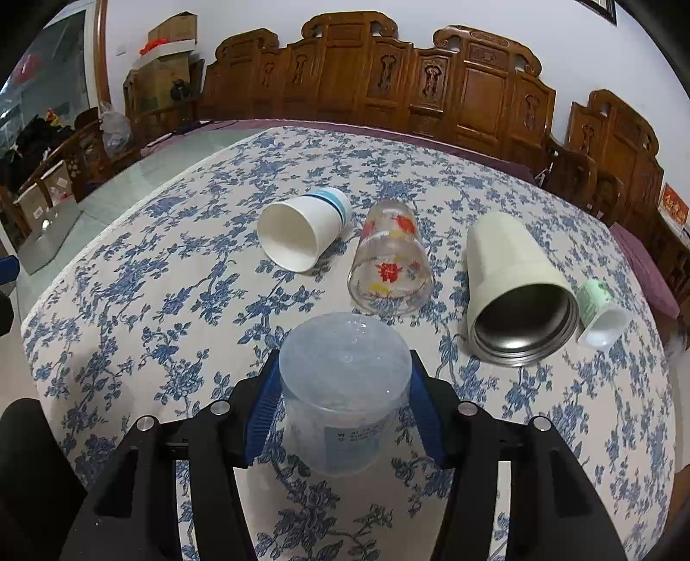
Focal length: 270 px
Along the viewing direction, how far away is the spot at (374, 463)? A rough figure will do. Roughly 14 cm
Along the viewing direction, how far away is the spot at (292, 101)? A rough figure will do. Roughly 118 cm
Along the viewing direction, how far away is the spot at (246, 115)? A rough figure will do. Roughly 131 cm
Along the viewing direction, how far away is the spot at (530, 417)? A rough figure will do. Roughly 16 cm
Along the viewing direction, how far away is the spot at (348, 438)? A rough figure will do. Roughly 10 cm
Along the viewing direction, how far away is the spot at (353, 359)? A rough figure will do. Roughly 10 cm
